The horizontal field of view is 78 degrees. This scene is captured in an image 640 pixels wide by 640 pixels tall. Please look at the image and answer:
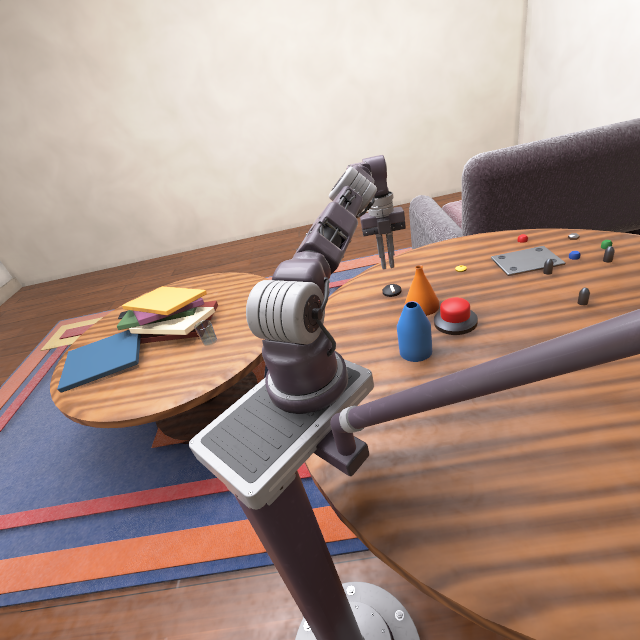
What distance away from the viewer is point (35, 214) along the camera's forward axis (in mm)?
3793

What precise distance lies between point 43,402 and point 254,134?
2.645 m

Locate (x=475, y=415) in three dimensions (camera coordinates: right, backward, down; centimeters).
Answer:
(29.6, -75.4, 18.2)

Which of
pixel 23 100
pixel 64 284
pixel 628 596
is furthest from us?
pixel 64 284

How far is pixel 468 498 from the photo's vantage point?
628 millimetres

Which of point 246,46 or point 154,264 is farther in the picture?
point 154,264

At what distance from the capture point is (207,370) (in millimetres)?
1510

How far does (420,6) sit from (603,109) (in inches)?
62.56

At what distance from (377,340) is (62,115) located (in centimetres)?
375.1

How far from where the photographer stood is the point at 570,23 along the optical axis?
104.49 inches

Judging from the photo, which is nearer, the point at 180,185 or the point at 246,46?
the point at 246,46

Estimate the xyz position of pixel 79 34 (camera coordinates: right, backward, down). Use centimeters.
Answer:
(-185.4, -304.9, -220.0)

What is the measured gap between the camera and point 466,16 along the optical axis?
10.192ft

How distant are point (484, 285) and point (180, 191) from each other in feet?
11.066

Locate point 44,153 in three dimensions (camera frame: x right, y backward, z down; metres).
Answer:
(-2.438, -3.501, -1.473)

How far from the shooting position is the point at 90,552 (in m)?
1.513

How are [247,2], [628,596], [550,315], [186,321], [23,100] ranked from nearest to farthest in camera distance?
[628,596], [550,315], [186,321], [247,2], [23,100]

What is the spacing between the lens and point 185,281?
2.228 m

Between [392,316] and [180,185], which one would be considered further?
[180,185]

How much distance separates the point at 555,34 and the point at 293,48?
1.929 metres

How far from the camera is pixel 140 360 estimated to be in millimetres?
1661

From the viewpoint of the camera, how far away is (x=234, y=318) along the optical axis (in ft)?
5.857

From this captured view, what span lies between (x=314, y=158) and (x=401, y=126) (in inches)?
32.28
